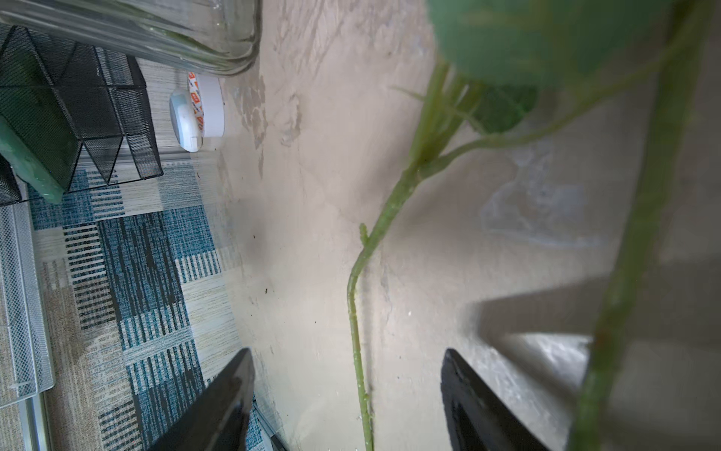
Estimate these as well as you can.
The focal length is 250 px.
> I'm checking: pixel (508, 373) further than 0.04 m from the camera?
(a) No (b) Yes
b
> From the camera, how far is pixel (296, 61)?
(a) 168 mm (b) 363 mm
a
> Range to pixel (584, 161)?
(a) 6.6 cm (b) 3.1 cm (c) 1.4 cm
a
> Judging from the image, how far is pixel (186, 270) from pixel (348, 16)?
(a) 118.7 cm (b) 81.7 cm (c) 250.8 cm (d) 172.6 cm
b
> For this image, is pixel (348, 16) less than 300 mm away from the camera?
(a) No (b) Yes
b
